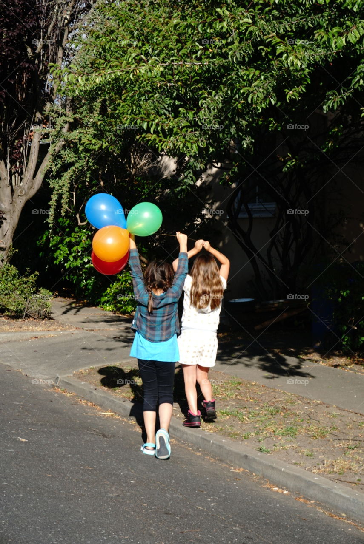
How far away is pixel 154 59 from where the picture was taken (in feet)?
24.5

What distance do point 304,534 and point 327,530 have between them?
0.69ft

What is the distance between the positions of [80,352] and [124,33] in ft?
16.2

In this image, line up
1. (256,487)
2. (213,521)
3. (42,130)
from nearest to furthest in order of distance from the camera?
1. (213,521)
2. (256,487)
3. (42,130)

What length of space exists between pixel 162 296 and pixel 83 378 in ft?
9.73

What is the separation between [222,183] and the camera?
29.9ft

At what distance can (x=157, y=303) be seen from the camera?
5.15 metres

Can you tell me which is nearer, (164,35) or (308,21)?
(308,21)

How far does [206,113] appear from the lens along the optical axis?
23.4ft

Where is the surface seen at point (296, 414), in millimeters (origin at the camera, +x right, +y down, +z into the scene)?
(1212, 1506, 6102)

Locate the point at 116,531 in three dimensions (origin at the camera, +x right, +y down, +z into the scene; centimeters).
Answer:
(-41, 163, 362)

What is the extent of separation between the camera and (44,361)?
28.5ft

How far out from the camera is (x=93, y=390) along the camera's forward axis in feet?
23.1

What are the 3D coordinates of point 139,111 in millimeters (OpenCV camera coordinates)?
(-605, -2288, 8219)

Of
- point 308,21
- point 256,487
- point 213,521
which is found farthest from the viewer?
point 308,21

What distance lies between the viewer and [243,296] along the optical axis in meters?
13.4

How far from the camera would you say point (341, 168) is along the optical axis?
12039 mm

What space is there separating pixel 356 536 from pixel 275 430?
1.77m

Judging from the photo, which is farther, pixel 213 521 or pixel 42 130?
pixel 42 130

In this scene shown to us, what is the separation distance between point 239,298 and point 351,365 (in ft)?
17.6

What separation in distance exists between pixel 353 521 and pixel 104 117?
8.62 m

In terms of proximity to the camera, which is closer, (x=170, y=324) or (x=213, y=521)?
(x=213, y=521)

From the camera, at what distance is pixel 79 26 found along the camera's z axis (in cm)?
1130
